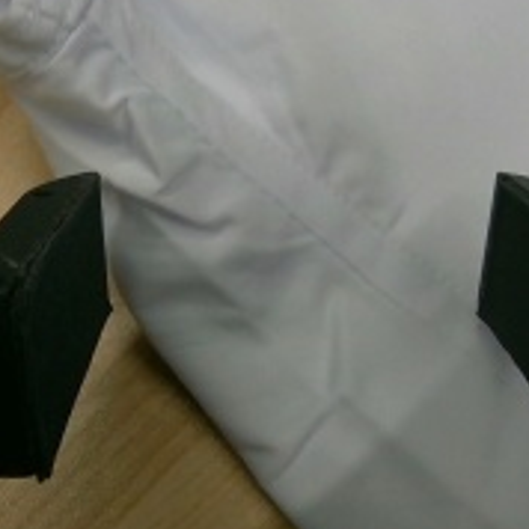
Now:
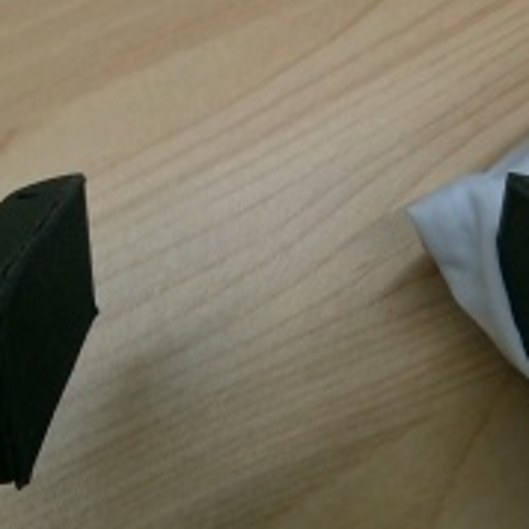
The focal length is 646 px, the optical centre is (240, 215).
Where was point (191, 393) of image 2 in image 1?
out of view
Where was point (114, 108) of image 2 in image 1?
out of view
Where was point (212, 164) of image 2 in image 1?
out of view
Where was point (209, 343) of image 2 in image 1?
out of view
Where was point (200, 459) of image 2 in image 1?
out of view
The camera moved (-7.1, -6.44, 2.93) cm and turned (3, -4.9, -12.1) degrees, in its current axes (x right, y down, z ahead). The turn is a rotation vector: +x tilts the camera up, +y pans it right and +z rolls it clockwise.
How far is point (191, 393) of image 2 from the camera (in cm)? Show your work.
Same point in image 1: out of view, so can't triangulate
Estimated depth ≈ 11.4 cm
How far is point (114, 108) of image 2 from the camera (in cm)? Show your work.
Same point in image 1: out of view, so can't triangulate
Estimated depth ≈ 14.5 cm
